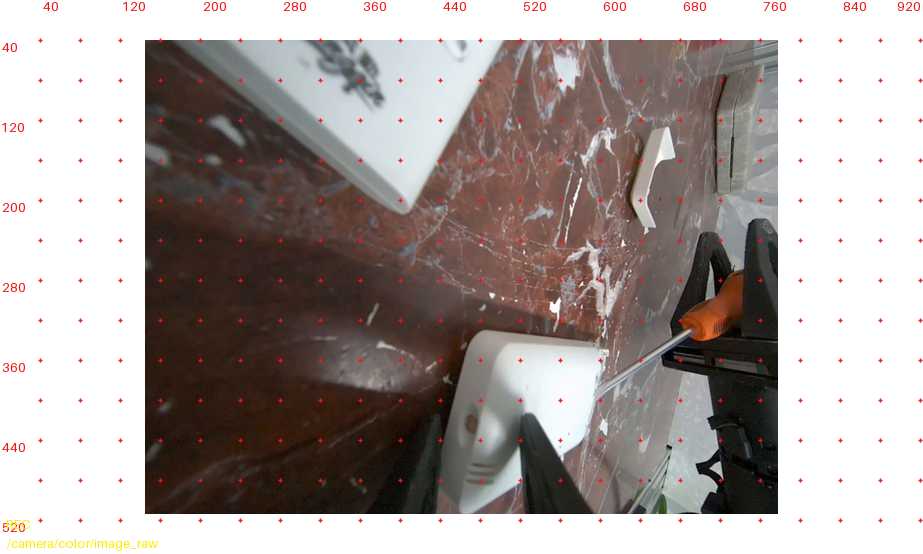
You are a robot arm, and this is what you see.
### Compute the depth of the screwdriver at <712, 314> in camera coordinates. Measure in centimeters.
~19.0 centimeters

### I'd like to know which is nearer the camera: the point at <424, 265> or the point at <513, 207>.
the point at <424, 265>

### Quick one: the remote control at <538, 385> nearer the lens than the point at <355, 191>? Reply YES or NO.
NO

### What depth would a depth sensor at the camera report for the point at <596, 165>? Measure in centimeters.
~14.4 centimeters

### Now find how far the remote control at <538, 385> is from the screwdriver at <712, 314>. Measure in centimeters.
~17.6 centimeters

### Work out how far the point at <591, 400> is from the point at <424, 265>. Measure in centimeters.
~11.6 centimeters

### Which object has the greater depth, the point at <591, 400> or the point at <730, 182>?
the point at <730, 182>

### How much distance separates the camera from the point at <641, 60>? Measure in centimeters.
~15.9 centimeters

